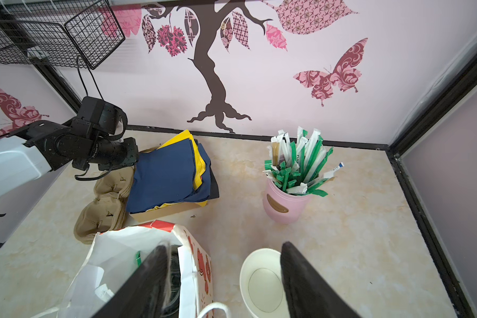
**Question:** Say how far the tool tip is from the pink tub located at column 284, row 203. In inches, please.
**Answer:** ~13.0 inches

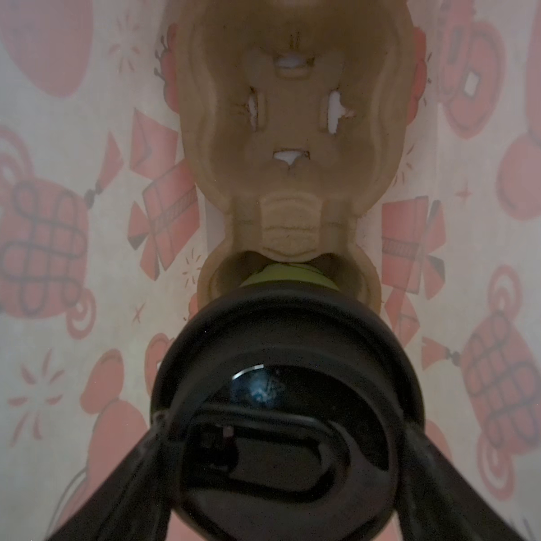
**Question:** Say how far the tool tip is from the pulp carrier located at column 293, row 117. In inches, please.
**Answer:** ~4.8 inches

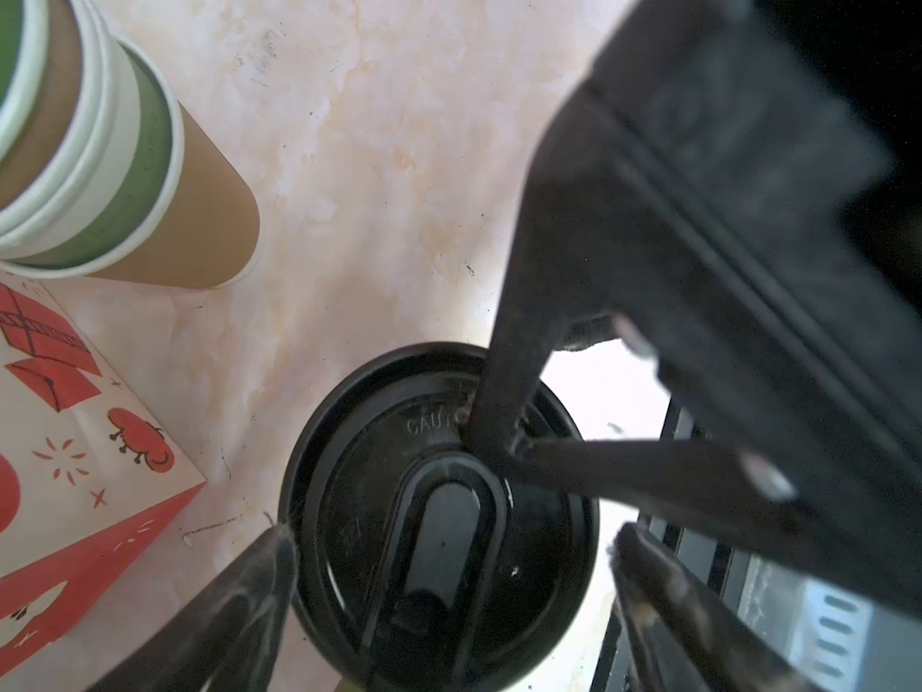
**Question:** Say how far the tool tip is from the black sip lid located at column 370, row 479. In inches, please.
**Answer:** ~1.2 inches

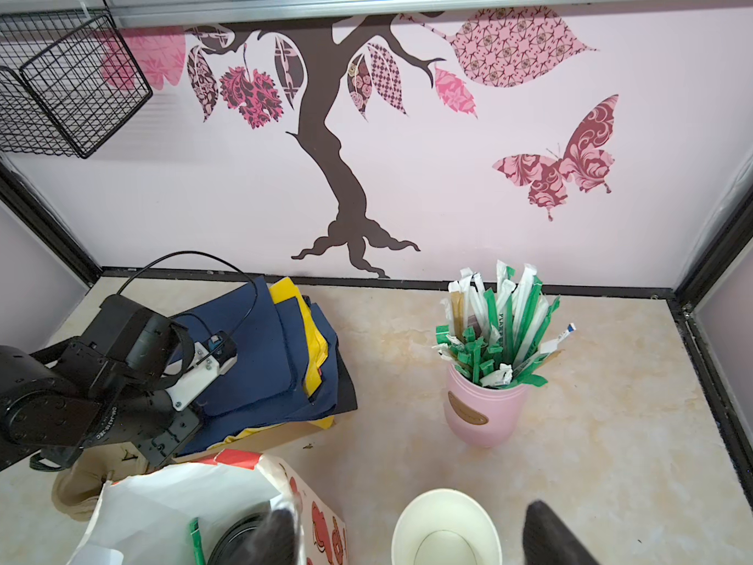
**Question:** Say how far the tool tip is from the nested lidless cups located at column 447, row 557. In inches, please.
**Answer:** ~12.8 inches

